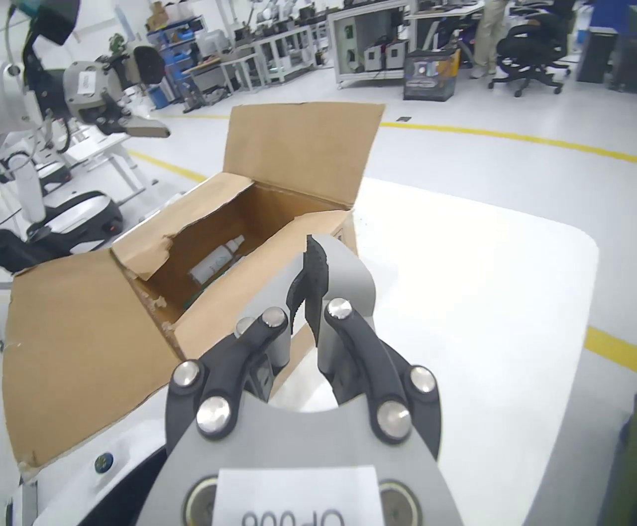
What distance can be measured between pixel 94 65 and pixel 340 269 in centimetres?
40.2

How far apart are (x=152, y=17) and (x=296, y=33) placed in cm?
267.7

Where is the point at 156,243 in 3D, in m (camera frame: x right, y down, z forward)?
(-0.212, -0.013, 0.325)

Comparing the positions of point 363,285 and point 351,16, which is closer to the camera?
point 363,285

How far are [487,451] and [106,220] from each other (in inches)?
91.58

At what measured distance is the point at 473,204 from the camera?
45.5 cm

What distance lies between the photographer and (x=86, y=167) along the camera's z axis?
3204mm

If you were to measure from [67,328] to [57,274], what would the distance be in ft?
0.41

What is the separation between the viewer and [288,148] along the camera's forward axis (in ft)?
1.17

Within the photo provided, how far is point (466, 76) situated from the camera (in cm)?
254.9

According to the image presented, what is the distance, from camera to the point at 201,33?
404.8 centimetres

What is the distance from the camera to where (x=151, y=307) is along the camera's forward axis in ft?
0.83

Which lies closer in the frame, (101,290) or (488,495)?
(488,495)

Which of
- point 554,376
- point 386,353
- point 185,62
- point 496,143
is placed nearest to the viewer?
point 386,353

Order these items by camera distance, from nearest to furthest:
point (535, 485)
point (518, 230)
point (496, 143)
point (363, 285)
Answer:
point (363, 285), point (535, 485), point (518, 230), point (496, 143)

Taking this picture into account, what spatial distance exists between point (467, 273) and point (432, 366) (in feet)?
0.53

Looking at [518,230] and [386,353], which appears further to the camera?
[518,230]

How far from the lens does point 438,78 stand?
2.19m

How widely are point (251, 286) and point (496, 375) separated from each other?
0.30m

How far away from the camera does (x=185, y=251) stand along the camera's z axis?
1.449 ft

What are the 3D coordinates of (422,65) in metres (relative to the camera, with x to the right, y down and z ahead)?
(1.101, -1.845, 2.217)

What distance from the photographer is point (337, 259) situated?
0.10 m

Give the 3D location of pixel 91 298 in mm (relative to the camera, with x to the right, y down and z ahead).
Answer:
(-242, 50, 254)
